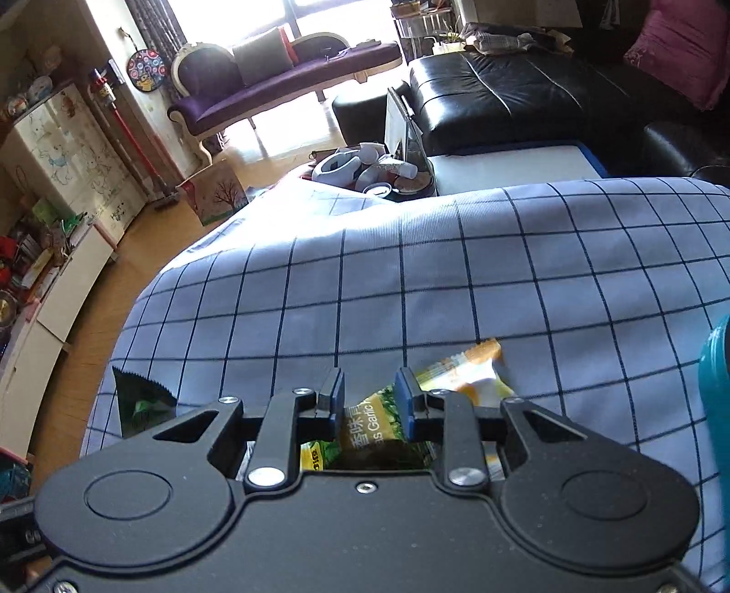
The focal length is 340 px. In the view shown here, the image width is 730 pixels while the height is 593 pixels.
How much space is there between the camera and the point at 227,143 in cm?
244.0

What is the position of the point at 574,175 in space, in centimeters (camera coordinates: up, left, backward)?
(29.5, -49.7, -68.2)

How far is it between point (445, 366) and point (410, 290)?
0.180 feet

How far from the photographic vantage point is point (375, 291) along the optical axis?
0.686 ft

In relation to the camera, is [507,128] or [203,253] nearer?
[203,253]

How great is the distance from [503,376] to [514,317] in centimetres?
3.5

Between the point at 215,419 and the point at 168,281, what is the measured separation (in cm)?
26.5

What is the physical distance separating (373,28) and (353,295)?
2.641 metres

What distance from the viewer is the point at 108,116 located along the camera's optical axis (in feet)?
5.032

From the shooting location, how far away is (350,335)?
0.654ft

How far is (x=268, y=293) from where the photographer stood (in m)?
0.235

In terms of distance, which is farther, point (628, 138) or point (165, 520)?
point (628, 138)

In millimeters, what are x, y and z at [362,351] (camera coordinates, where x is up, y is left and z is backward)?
(-30, 4, -192)

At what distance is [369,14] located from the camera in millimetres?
1866

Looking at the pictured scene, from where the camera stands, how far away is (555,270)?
0.606 ft

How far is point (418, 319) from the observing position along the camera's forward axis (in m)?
0.192

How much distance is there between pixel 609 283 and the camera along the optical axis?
170 mm

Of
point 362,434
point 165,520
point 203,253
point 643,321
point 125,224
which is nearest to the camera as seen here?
point 165,520

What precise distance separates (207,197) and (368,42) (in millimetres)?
1914

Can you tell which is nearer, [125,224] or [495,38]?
[495,38]

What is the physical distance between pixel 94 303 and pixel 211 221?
1.577 m

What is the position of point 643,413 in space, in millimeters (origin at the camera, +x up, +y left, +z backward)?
(-60, -141, -125)

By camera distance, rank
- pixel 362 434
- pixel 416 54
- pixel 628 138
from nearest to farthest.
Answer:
1. pixel 362 434
2. pixel 628 138
3. pixel 416 54
